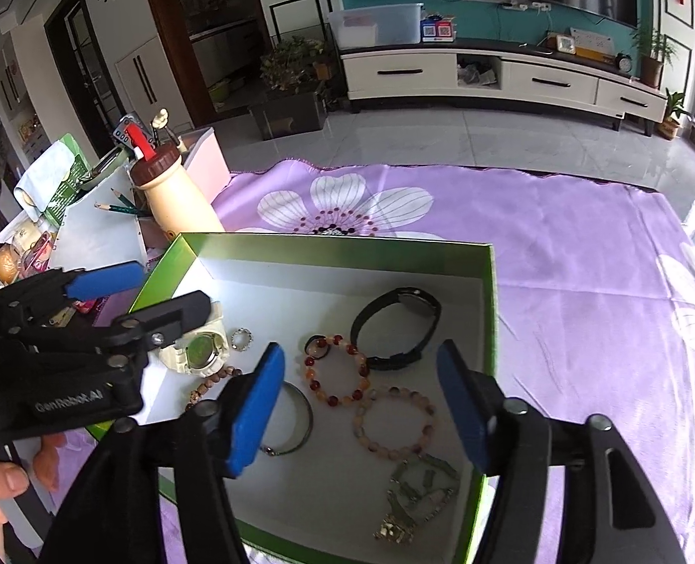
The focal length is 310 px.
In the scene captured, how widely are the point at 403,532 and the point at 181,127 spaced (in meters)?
2.911

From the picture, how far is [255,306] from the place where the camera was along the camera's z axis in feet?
0.951

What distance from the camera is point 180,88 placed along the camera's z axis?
6.082ft

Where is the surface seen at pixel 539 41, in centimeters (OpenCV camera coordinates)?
(113.1, -143.0, 113.8)

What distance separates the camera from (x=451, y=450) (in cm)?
17.8

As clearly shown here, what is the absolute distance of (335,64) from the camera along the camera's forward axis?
145.4 centimetres

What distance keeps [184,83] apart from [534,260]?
106.11 inches

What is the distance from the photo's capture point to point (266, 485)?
18.4cm

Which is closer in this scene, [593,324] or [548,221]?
[593,324]

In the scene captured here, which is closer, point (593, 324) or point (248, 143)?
point (593, 324)

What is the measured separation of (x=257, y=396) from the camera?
0.087 m

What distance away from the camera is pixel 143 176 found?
25.5 cm

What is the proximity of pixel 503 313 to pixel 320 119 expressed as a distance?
1.582 m

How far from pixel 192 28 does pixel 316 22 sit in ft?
6.523

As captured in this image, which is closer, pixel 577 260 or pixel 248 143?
pixel 577 260

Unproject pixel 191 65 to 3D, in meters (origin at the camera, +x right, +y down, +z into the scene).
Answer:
(-1.323, -1.763, 1.843)

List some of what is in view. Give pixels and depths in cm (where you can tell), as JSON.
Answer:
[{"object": "red bead bracelet", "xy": [336, 368]}, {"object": "small ring", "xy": [240, 338]}, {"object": "purple flowered cloth", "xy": [593, 293], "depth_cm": 22.2}, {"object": "black watch", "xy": [397, 329], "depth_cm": 24.5}, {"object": "green box", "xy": [490, 314], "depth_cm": 16.3}, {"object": "pink bead bracelet", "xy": [394, 423]}]

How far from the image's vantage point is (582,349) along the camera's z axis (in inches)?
7.73
